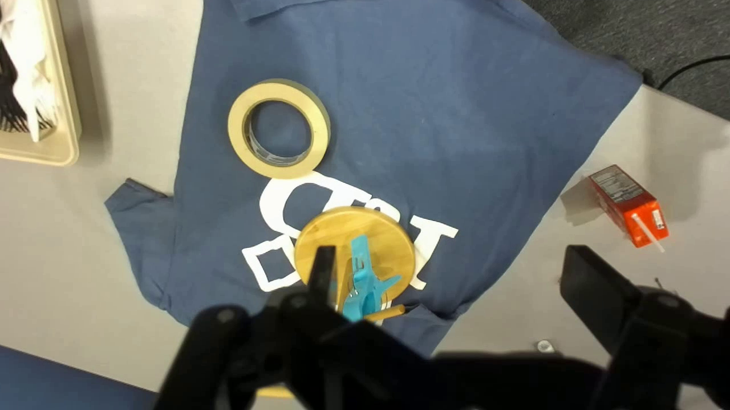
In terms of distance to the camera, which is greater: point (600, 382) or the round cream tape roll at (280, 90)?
The round cream tape roll at (280, 90)
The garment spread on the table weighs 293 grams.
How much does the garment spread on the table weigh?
The garment weighs 293 grams.
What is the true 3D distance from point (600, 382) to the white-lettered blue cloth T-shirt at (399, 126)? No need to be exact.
~16 in
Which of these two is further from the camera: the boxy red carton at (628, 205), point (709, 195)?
Point (709, 195)
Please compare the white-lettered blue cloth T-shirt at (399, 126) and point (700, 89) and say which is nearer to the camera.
The white-lettered blue cloth T-shirt at (399, 126)
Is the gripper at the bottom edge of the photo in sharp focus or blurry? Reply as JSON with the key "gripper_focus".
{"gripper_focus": "blurry"}
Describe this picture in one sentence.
A black gripper hovers over a pale table where a blue T-shirt is spread out with a roll of tape and a round wooden piece holding a blue clip on it, near a small red drink carton and a tray of plastic cutlery.
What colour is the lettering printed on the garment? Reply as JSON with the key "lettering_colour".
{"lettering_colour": "white"}
